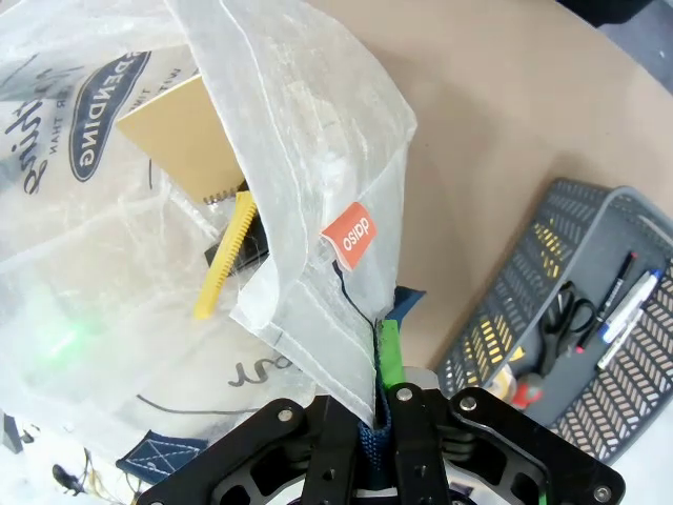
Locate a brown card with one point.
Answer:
(183, 133)

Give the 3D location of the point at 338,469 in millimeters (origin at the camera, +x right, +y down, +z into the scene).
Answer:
(2, 46, 78)

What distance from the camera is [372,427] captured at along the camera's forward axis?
0.317ft

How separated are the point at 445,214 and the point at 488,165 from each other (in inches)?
2.44

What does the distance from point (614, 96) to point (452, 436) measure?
0.378 m

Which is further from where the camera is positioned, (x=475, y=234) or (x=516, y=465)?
(x=475, y=234)

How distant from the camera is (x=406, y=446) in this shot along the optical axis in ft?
0.263

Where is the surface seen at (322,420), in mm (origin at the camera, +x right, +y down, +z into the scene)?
(-2, 42, 98)

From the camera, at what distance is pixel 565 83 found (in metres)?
0.289

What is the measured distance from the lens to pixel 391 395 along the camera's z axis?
4.01 inches

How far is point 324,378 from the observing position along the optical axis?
92mm

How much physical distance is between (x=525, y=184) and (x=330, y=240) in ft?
0.938

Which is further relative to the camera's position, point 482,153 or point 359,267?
point 482,153

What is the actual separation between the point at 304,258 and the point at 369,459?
0.056 metres

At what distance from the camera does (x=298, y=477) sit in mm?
97

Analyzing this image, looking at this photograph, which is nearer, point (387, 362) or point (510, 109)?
point (387, 362)

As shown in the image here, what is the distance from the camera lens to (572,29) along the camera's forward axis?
0.269 m

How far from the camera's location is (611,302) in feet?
1.077

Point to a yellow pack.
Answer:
[226,258]
